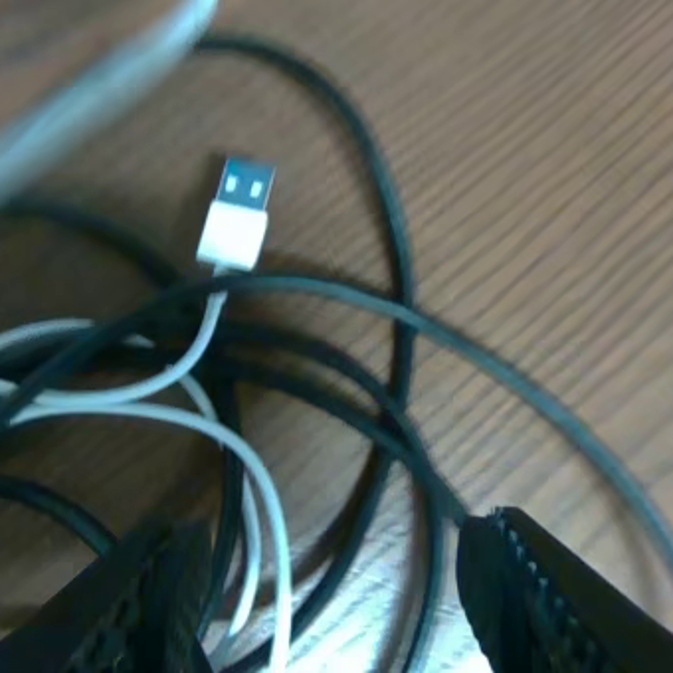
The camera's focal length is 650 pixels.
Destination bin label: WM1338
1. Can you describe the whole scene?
Loops of dark and white cable lie tangled on a brown wood-grain surface, with a white USB connector pointing up near the upper left. Dark, ridged gripper fingers show at the bottom corners, and a blurry pale strip crosses the top left corner.
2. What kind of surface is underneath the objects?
A brown wood-grain surface
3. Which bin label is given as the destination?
The destination bin label is WM1338.
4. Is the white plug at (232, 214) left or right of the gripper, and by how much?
2.2 centimetres left to line up with the white plug at (232, 214).
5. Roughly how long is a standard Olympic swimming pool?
50 metres
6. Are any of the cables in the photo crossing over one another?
Yes, several of the cables cross over one another.
